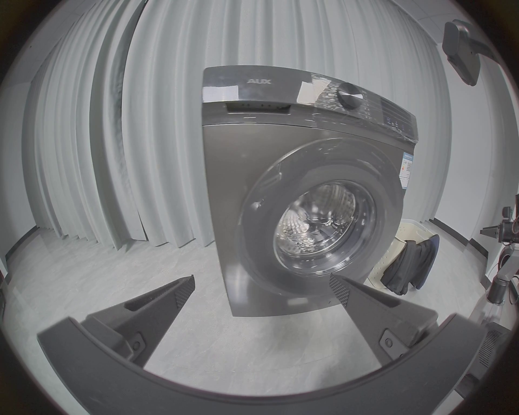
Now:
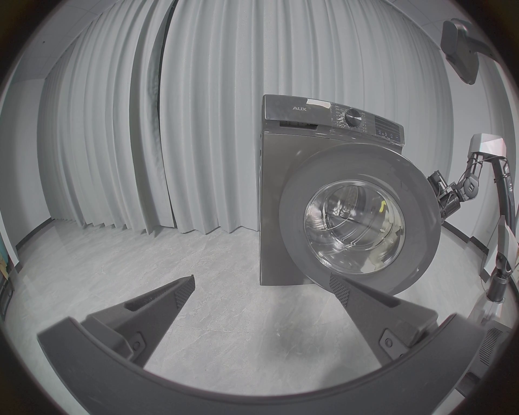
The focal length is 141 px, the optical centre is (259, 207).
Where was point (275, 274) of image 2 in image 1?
[247, 307]
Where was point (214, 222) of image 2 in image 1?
[188, 234]
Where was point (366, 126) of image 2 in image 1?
[370, 111]
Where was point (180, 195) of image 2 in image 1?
[148, 205]
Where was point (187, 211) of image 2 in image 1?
[157, 222]
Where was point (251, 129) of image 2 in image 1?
hidden
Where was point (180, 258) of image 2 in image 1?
[149, 277]
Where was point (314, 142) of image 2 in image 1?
[287, 133]
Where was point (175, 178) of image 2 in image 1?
[140, 186]
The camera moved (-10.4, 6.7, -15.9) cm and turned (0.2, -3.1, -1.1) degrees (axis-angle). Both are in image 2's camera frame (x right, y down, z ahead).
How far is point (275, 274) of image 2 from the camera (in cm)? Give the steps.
Same point in image 1: (247, 307)
Lens distortion: too large to triangulate
Estimated depth ~ 64.2 cm
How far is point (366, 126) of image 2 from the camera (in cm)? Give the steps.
Same point in image 1: (370, 111)
Lens distortion: too large to triangulate
Estimated depth ~ 37.2 cm
